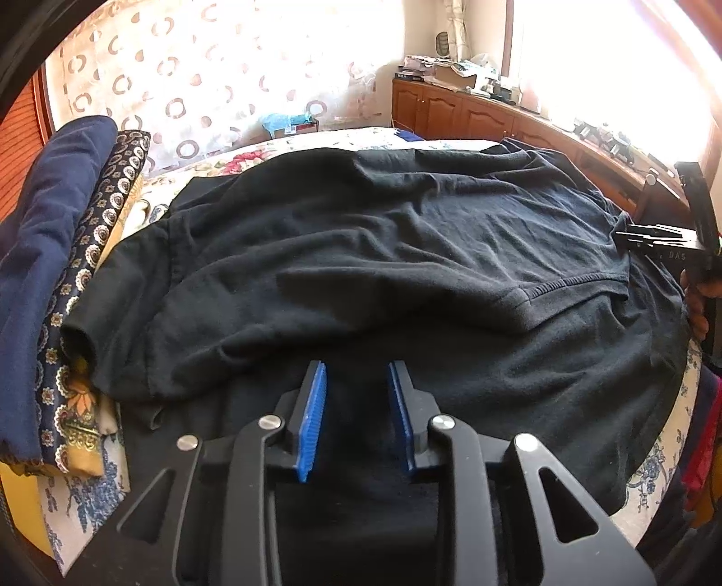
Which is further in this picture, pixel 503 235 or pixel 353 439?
pixel 503 235

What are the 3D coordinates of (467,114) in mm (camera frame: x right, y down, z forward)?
(655, -1119, 1308)

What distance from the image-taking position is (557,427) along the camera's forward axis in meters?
0.096

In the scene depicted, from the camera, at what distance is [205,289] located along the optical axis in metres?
0.144

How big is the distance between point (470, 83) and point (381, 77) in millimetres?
771

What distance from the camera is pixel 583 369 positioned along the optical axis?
114mm

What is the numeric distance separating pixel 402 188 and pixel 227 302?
16.1 centimetres

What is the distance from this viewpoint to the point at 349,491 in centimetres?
9.2

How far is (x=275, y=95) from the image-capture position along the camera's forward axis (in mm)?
1449

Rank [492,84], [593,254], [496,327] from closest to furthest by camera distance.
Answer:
[496,327] → [593,254] → [492,84]

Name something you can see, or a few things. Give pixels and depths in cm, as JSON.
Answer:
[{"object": "black garment", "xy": [361, 252], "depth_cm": 17.9}]

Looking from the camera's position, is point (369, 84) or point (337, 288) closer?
point (337, 288)

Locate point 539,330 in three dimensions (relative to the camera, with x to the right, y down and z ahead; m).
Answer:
(0.106, 0.018, 0.137)

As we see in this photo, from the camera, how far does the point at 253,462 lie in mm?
59

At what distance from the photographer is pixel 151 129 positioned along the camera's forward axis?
115.5 centimetres

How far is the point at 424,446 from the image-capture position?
0.229 ft

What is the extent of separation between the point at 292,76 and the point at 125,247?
6.467 ft

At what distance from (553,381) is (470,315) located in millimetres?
59
